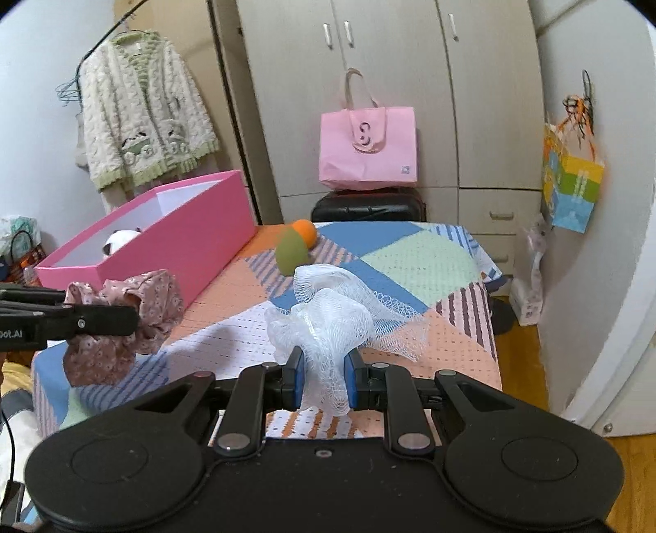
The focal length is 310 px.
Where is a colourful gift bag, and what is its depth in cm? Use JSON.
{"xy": [572, 167], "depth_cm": 47.6}
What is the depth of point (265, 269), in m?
0.384
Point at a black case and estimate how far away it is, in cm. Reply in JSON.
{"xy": [399, 202], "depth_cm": 88.6}
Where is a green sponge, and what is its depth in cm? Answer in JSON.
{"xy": [292, 254], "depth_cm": 35.2}
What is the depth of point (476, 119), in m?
0.827
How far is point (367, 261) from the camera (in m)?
0.360
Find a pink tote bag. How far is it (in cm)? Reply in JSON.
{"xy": [367, 146], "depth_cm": 88.4}
